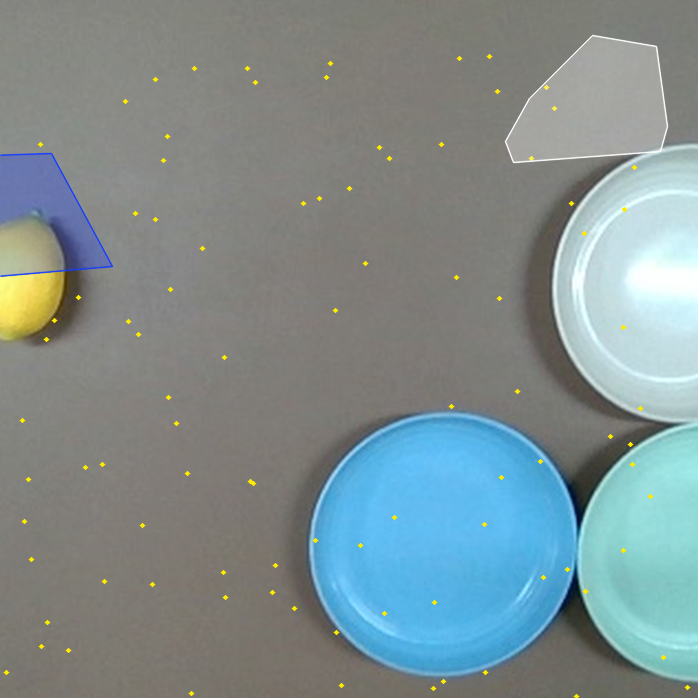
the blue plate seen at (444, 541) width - 7.8 inches.
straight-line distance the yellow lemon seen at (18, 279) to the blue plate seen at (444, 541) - 14.2 inches.
